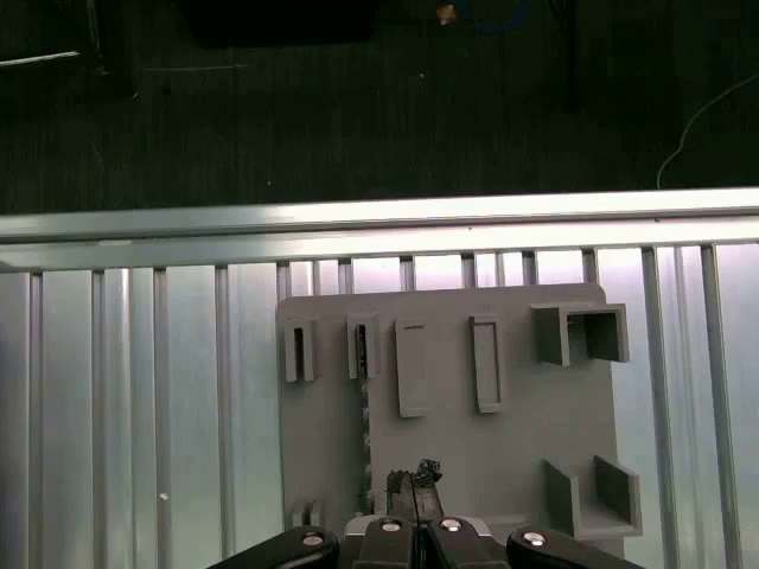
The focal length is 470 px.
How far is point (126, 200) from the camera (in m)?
1.127
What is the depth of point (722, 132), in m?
1.198
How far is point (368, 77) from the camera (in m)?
1.169
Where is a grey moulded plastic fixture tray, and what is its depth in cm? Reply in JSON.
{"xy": [467, 391], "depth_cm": 28.2}
